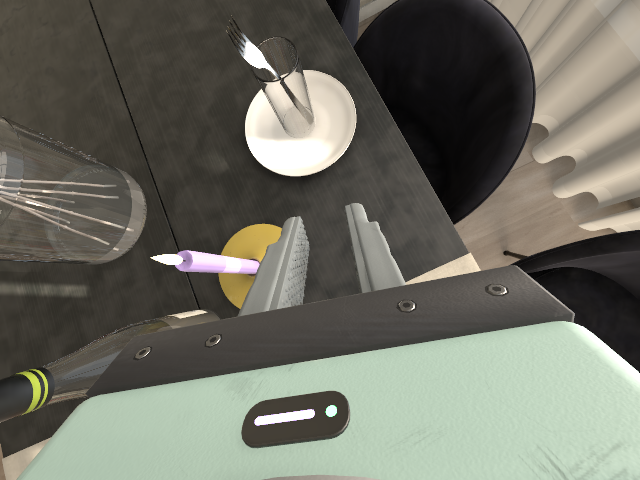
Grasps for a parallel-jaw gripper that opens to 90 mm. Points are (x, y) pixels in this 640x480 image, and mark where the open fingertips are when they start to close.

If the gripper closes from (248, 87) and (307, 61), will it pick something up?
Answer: Yes

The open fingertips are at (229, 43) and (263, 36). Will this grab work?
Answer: Yes

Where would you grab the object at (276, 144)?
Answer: [[253, 92], [310, 65]]

